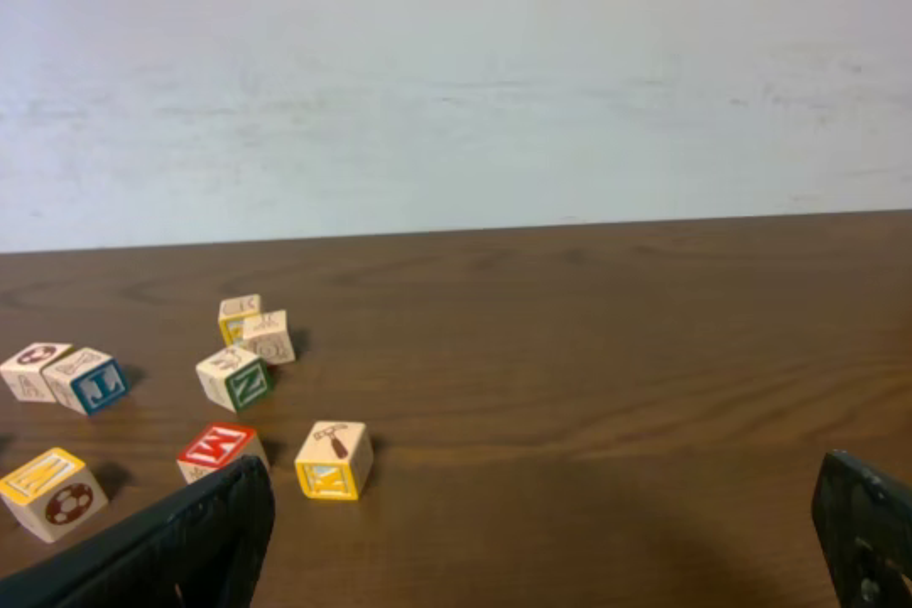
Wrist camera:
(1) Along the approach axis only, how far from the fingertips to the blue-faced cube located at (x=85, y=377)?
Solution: 0.226 m
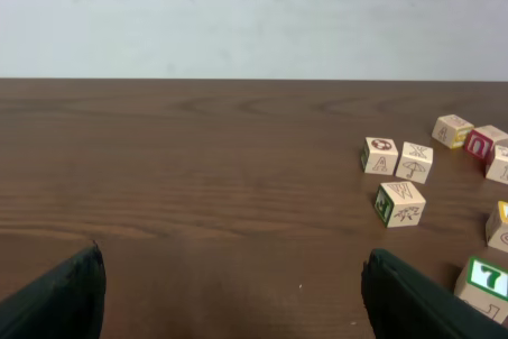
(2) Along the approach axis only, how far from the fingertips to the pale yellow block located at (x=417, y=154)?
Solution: 0.264 m
